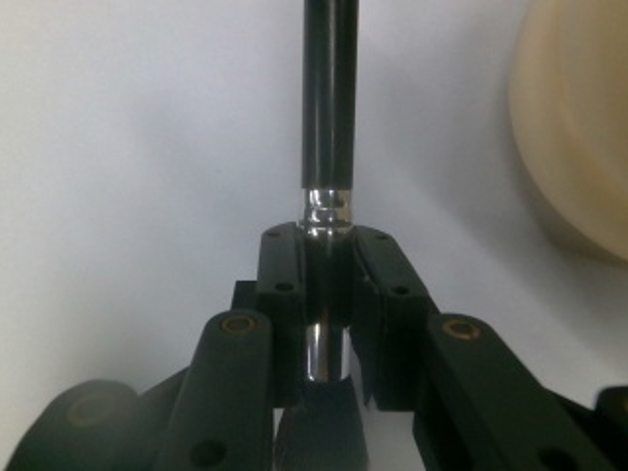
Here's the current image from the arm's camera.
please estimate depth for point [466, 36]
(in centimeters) 13.5 cm.
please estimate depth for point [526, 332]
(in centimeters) 13.5 cm.
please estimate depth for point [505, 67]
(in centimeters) 13.4 cm.
